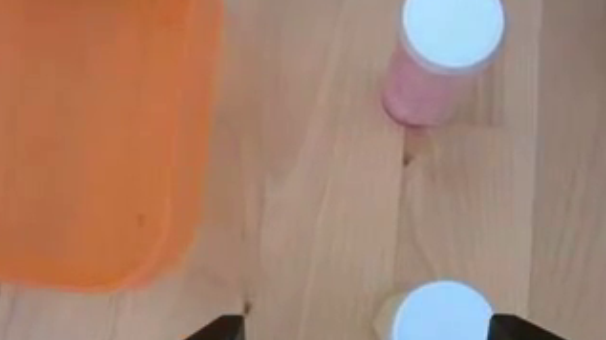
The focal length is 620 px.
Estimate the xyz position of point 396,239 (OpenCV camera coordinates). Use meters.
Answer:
(0.033, 0.025, 0.216)

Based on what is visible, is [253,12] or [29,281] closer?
[29,281]

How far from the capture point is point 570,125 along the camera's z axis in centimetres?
22.6

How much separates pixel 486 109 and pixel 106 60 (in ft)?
0.46

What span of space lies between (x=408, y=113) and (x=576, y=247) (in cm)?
7.7

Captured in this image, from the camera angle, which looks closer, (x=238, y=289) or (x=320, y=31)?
(x=238, y=289)

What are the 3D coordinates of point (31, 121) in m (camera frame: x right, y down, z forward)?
(-0.097, -0.017, 0.225)

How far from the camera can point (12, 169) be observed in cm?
22.1

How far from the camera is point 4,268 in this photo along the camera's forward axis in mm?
214

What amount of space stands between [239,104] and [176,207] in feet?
0.14

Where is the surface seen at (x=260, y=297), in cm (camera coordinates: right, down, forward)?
(-1.5, 4.4, 21.2)

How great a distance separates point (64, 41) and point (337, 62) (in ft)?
0.33

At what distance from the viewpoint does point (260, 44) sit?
231mm

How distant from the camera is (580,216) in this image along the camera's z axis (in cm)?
21.9

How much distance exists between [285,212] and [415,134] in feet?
0.18

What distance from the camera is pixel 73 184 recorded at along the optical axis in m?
0.22

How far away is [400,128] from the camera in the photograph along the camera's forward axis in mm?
225

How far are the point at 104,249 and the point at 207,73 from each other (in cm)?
7.3

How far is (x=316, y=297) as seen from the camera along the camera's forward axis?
0.21m

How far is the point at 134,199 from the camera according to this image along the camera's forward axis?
219mm

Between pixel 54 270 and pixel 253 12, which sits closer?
pixel 54 270
